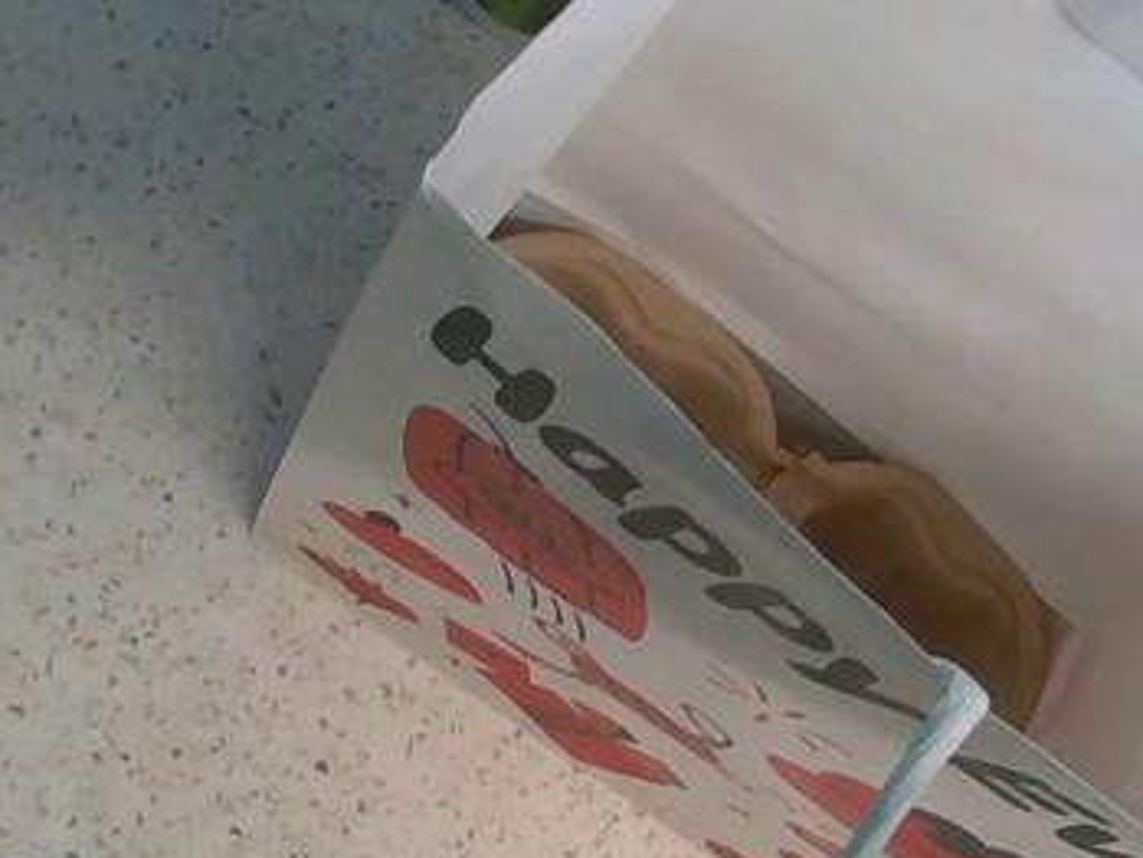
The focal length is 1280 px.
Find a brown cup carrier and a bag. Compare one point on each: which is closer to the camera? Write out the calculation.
Brown cup carrier: at (879, 522), depth ≈ 36.3 cm
Bag: at (1092, 175), depth ≈ 22.9 cm
Depths: 22.9 < 36.3
Answer: bag
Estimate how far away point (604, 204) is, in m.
0.341
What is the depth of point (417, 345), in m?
0.146
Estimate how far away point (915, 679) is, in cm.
13.9
